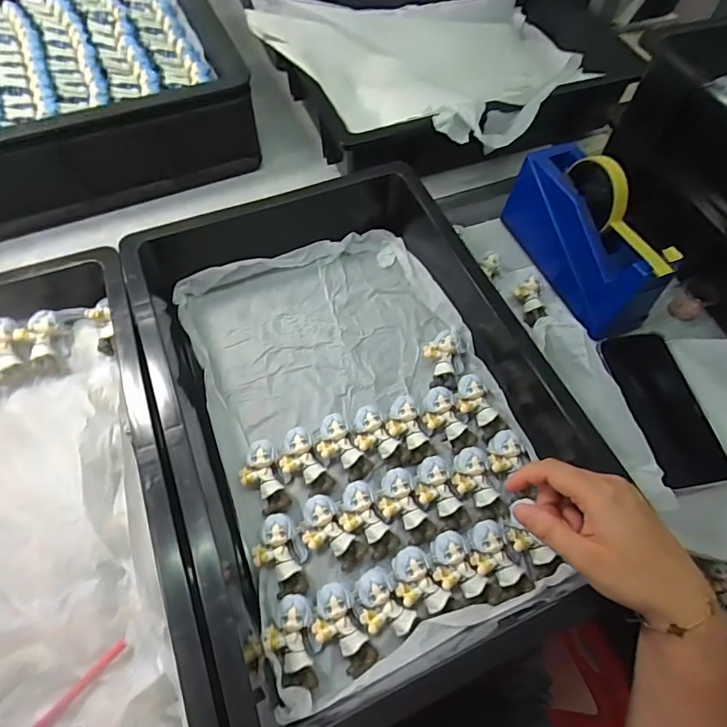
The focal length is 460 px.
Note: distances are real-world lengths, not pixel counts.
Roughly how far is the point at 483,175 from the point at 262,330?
1.176 ft

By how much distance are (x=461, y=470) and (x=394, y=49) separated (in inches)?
23.46

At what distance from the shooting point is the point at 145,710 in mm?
311

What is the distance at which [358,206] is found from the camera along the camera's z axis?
57.1cm

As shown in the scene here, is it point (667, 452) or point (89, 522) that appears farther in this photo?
point (667, 452)

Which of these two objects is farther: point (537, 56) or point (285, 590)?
point (537, 56)

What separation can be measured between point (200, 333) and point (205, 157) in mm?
253

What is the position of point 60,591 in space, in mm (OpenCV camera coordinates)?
(-225, 169, 344)

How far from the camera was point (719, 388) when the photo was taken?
47.4 cm

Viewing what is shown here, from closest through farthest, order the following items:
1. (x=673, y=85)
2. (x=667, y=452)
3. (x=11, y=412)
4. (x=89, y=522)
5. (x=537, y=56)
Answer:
(x=89, y=522), (x=11, y=412), (x=673, y=85), (x=667, y=452), (x=537, y=56)

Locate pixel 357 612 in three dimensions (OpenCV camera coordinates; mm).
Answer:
(-5, 197, 365)

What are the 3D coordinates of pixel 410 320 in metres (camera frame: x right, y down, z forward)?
(0.052, -0.047, 0.508)

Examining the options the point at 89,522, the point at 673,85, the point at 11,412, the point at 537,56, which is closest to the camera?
the point at 89,522

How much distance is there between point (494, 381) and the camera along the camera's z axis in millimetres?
448

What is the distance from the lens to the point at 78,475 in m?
0.365

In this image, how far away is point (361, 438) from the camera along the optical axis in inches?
16.63

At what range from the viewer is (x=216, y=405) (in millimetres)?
452

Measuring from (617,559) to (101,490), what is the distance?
0.375 meters

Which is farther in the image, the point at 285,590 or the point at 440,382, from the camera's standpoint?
the point at 440,382

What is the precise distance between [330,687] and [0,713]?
224 millimetres

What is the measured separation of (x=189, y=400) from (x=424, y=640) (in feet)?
0.964

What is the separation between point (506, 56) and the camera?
68.7 cm

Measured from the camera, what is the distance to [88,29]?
61.2cm
